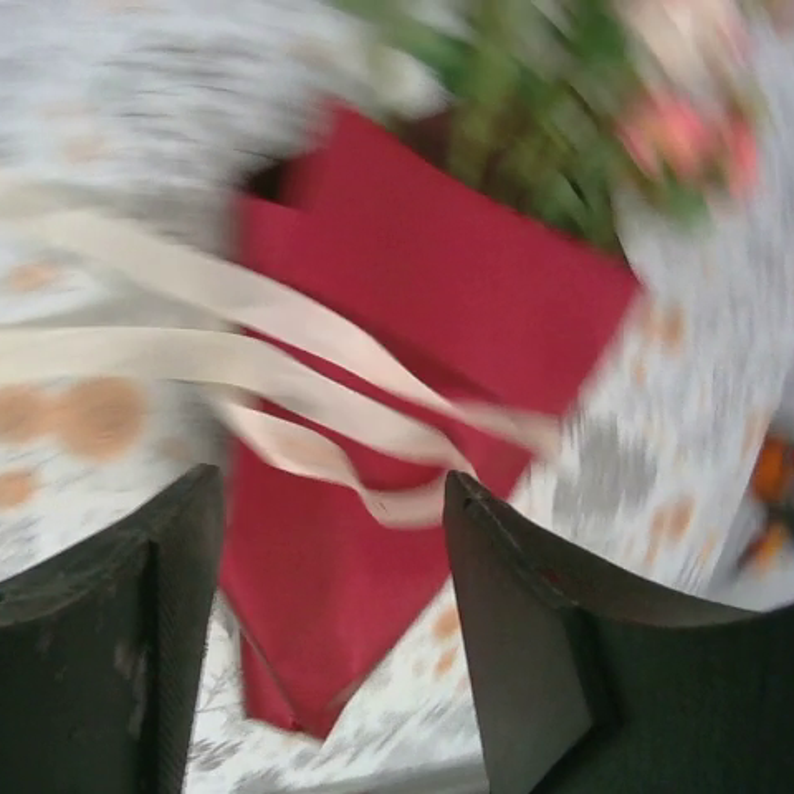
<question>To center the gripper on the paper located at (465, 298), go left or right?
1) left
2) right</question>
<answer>2</answer>
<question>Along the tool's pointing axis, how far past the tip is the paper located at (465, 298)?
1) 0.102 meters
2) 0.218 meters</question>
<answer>2</answer>
